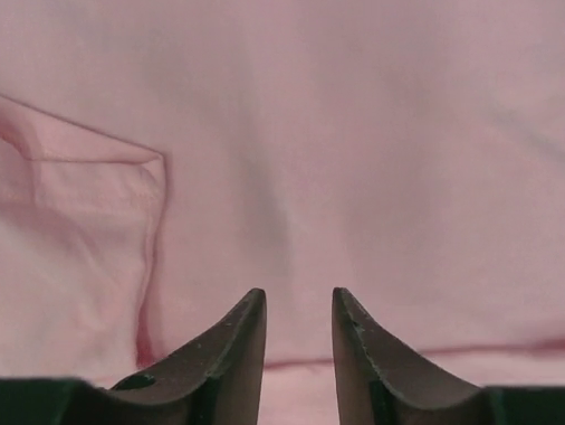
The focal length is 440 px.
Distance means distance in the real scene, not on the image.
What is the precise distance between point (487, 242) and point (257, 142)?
120 millimetres

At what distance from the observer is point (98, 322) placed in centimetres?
21.3

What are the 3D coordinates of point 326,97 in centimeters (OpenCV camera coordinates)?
(2.0, -5.2, 20.2)

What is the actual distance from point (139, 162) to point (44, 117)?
4.6cm

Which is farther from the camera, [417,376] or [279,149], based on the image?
[279,149]

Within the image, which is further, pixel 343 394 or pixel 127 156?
pixel 127 156

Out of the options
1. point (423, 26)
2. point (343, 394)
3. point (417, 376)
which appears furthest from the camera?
point (423, 26)

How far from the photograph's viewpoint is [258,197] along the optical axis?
206mm

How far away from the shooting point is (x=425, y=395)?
6.4cm

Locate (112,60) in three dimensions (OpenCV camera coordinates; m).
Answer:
(-0.075, -0.067, 0.202)

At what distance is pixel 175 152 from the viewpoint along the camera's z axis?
0.673 feet

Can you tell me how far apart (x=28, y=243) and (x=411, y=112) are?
7.43 inches

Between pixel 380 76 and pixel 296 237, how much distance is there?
83 mm

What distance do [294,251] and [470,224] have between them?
0.282 ft

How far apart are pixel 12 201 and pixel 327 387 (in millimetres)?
174

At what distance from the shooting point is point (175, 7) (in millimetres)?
199

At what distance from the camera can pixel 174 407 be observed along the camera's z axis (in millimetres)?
46

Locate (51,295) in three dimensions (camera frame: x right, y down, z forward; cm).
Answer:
(-11.0, 4.0, 21.2)

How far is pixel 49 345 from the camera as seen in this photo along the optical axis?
8.43 inches

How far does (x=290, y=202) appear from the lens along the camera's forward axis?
0.677ft

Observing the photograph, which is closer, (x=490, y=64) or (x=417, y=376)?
(x=417, y=376)

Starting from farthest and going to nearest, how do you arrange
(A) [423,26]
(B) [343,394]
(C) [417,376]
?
(A) [423,26] → (B) [343,394] → (C) [417,376]

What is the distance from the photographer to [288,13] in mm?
198
